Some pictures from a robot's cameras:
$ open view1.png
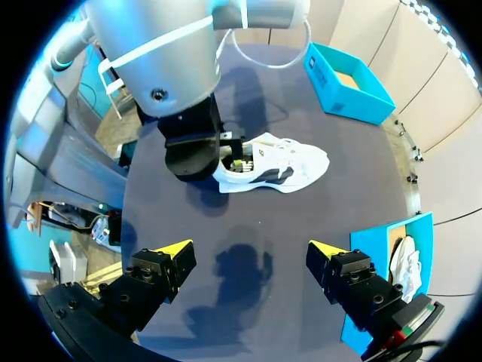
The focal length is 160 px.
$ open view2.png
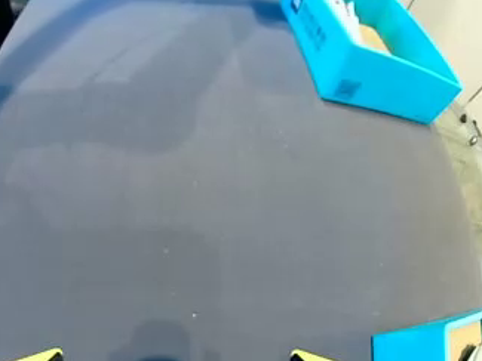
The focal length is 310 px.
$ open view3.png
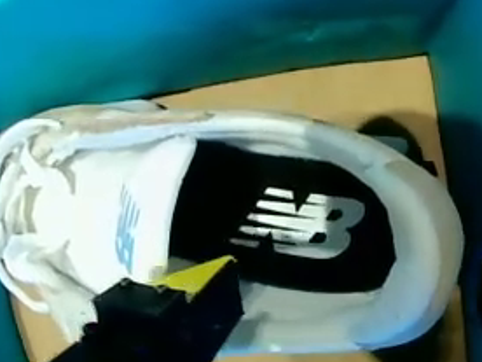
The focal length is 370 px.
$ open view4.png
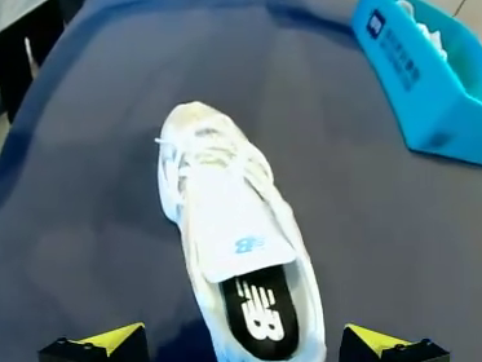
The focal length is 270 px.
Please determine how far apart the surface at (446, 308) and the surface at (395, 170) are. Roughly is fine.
~21 cm
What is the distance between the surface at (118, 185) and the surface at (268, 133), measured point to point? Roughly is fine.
~19 cm
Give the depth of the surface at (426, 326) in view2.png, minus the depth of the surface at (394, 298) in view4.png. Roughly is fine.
14 cm
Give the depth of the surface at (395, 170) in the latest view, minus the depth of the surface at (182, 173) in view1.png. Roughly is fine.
17 cm
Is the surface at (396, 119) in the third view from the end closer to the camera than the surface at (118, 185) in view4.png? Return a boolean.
false
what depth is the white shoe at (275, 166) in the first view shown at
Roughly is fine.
~31 cm
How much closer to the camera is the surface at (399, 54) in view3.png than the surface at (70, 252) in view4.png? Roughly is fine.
7 cm
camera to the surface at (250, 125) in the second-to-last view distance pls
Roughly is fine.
~12 cm
